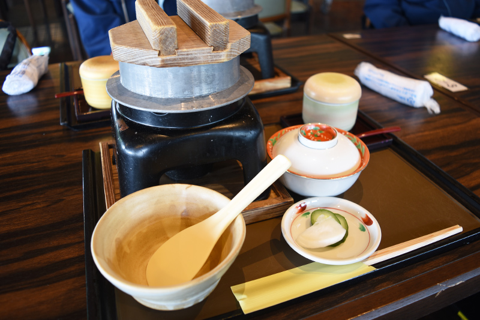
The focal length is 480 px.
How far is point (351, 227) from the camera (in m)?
0.461
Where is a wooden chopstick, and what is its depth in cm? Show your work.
Position in the image: (410, 245)
Opposite edges: (362, 262), (462, 228)
Size in the image = √((462 - 362)² + (262 - 228)²) = 106 px
True size ≈ 9.9 cm
Distance from the camera = focal length · true size / size in the image = 480 · 9.9 / 106 = 44.8 cm
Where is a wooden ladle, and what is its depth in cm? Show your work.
Position in the image: (206, 233)
Opposite edges: (149, 284), (287, 158)
Size in the image = √((287 - 149)² + (284 - 158)²) = 187 px
True size ≈ 16.3 cm
Distance from the camera = focal length · true size / size in the image = 480 · 16.3 / 187 = 41.8 cm
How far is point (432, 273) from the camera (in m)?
0.432
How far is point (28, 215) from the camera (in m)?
0.492
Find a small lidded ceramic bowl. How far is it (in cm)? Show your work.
Position in the image: (318, 158)
Opposite edges: (267, 148), (365, 166)
Size in the image = √((365 - 267)² + (166 - 148)²) = 100 px
True size ≈ 10.5 cm
Distance from the camera = focal length · true size / size in the image = 480 · 10.5 / 100 = 50.4 cm
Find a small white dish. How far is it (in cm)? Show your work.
Position in the image: (344, 251)
Opposite edges: (282, 220), (380, 240)
Size in the image = √((380 - 282)² + (240 - 220)²) = 100 px
True size ≈ 9.5 cm
Distance from the camera = focal length · true size / size in the image = 480 · 9.5 / 100 = 45.6 cm
